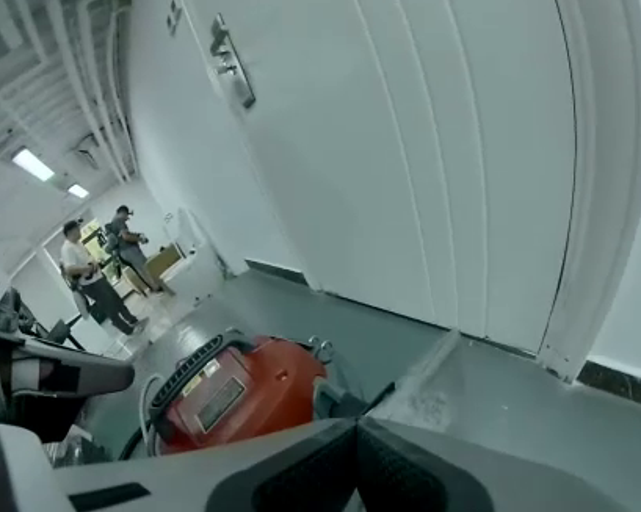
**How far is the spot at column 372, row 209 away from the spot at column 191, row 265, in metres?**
2.488 meters

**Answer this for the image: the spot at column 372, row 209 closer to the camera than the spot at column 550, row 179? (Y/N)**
N

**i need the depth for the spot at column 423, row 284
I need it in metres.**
0.614 meters

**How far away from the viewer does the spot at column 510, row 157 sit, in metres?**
0.316 meters

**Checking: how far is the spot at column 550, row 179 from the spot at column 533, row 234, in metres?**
0.107 meters

